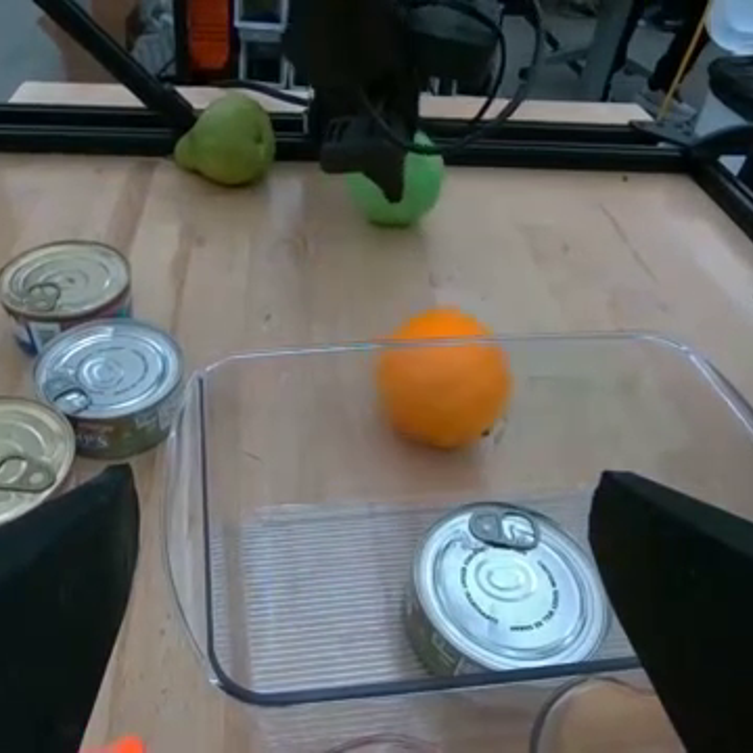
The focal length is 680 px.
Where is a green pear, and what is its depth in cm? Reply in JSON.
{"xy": [224, 147], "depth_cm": 58.8}
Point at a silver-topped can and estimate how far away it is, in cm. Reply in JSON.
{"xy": [505, 605], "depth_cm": 28.3}
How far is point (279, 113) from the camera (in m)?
0.679
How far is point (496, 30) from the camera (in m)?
0.437
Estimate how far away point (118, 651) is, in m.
0.298
